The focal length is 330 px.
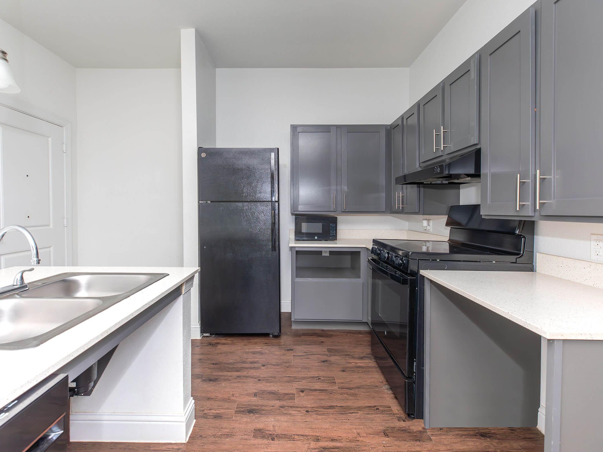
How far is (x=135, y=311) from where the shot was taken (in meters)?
1.05

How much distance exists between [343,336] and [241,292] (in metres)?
1.03

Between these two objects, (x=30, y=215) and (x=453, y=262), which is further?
(x=30, y=215)

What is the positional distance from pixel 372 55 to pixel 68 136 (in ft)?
10.7

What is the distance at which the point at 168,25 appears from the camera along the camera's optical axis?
9.06 feet

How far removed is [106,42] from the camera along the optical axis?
300 centimetres

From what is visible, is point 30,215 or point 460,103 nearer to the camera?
point 460,103

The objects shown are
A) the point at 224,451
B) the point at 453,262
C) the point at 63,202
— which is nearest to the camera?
the point at 224,451

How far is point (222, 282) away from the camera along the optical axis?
2.95 metres

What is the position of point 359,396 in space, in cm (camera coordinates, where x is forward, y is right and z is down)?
(209, 36, 108)

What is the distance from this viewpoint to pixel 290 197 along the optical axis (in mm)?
3570

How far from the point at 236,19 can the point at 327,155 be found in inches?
55.1

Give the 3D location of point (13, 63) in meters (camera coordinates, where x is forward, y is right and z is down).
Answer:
(2.74, -2.47, -1.39)

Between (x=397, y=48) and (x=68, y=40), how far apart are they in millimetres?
3078

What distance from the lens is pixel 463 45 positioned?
2.53 metres

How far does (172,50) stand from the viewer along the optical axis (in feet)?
10.4

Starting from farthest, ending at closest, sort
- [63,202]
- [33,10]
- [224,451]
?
[63,202] → [33,10] → [224,451]

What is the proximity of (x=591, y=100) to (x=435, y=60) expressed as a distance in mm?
2196

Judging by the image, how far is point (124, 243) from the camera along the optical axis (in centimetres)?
361

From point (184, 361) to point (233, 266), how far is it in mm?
1318

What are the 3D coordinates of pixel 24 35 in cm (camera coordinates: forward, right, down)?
(284, -246, -170)

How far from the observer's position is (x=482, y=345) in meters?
1.75

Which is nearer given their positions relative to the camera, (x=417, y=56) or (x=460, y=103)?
(x=460, y=103)
